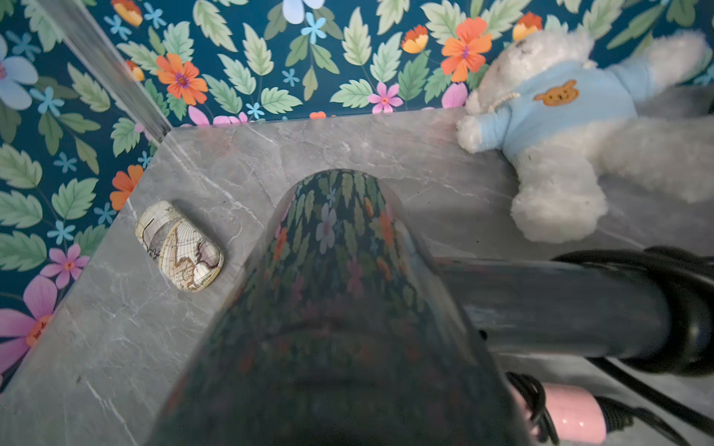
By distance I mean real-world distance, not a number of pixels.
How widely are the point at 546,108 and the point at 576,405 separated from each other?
0.914 ft

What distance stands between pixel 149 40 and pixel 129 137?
0.581ft

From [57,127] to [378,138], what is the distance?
1.674ft

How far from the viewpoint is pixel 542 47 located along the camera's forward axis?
1.035 ft

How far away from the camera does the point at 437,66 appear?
0.41 m

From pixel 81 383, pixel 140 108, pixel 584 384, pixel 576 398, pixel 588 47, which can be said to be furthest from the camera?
pixel 140 108

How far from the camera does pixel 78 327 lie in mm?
305

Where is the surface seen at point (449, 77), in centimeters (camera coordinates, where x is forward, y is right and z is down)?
(42.5, 17.8, -23.4)

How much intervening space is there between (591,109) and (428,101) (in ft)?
0.79

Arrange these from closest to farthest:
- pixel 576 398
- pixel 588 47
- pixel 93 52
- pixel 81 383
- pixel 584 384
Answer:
pixel 576 398 < pixel 584 384 < pixel 81 383 < pixel 588 47 < pixel 93 52

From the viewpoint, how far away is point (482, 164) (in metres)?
0.36

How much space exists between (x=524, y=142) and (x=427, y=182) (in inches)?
4.73

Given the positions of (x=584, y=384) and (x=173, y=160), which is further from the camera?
(x=173, y=160)

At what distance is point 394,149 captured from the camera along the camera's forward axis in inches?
15.84

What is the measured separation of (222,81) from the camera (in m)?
0.47

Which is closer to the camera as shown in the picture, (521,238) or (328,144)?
(521,238)

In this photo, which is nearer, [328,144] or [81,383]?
[81,383]

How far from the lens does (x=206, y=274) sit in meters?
0.29

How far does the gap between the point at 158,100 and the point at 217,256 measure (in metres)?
0.40

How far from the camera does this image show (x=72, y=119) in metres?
0.41

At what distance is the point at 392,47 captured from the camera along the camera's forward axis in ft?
1.32

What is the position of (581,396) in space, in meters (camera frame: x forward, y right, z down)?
(0.188, 0.179, 0.122)

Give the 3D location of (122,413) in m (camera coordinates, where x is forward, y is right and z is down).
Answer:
(0.250, -0.223, 0.179)
